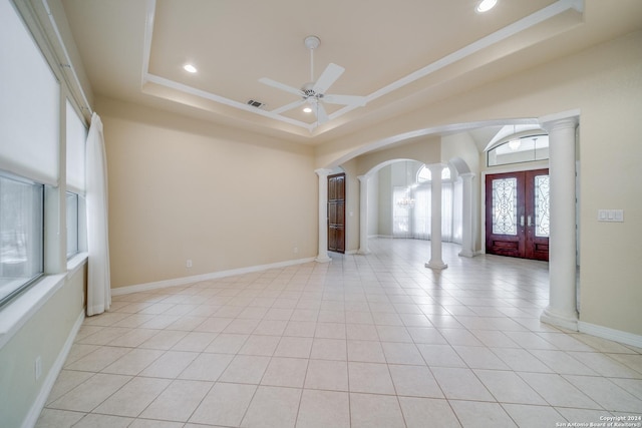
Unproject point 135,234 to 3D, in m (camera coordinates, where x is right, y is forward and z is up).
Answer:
(-2.91, 3.70, -0.32)

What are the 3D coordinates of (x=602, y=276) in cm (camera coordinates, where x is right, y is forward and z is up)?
(285, 238, -63)

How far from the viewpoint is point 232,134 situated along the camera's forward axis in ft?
15.3

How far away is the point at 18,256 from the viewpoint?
1667mm

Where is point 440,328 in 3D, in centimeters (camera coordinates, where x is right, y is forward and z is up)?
(133, 261, -127)

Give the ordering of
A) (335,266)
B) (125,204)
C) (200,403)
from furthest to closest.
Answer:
(335,266) → (125,204) → (200,403)

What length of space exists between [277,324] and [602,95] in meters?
4.15

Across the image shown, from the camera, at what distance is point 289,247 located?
18.4 feet

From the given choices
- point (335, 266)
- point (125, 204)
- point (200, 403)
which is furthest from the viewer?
point (335, 266)

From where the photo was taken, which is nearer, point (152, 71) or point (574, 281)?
point (574, 281)

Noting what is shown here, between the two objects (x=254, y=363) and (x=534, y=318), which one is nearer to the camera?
(x=254, y=363)

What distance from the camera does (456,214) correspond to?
9312 millimetres

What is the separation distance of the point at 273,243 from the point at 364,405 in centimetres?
405

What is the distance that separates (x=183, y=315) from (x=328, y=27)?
3.74 meters

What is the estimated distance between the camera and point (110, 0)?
76.0 inches

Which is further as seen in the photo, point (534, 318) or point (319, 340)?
point (534, 318)

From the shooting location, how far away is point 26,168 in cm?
155

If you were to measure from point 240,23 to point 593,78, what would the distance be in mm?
3668

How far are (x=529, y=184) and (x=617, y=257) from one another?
500cm

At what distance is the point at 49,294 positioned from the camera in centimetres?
172

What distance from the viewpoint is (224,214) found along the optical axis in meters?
4.59

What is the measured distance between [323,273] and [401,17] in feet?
13.9

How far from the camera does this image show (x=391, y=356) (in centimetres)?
211
